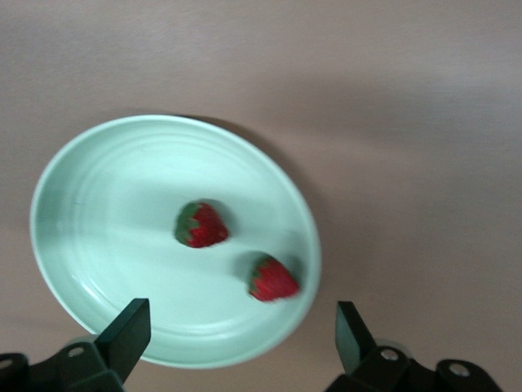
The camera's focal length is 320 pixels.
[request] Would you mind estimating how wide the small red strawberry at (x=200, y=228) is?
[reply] approximately 3.1 cm
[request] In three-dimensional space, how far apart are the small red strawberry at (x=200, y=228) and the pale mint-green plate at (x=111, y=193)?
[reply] approximately 7.6 cm
